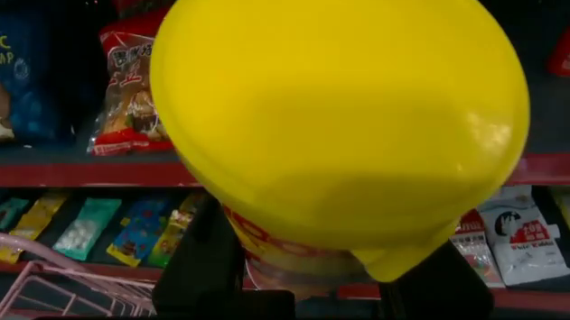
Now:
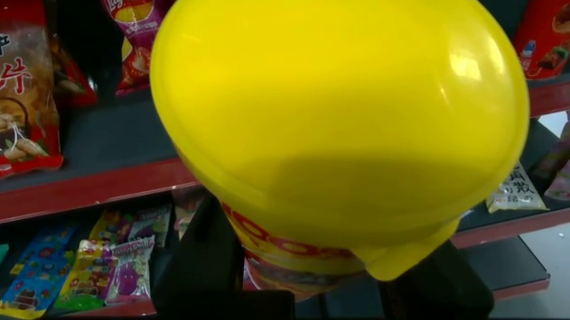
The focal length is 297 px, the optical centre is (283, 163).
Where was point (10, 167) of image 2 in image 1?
[148, 144]
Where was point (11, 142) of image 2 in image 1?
[152, 125]
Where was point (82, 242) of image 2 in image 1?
[174, 211]
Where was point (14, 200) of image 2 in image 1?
[147, 171]
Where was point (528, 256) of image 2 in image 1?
out of view
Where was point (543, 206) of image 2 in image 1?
out of view
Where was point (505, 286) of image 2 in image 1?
out of view
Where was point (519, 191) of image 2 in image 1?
out of view
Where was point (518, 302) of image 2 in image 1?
out of view
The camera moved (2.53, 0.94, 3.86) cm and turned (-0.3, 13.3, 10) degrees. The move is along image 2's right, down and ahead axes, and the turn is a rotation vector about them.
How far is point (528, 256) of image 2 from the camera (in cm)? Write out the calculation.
Match in image 1: out of view, so can't triangulate
Depth ≈ 101.0 cm
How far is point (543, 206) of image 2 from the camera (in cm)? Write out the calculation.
Match in image 1: out of view, so can't triangulate
Depth ≈ 70.0 cm
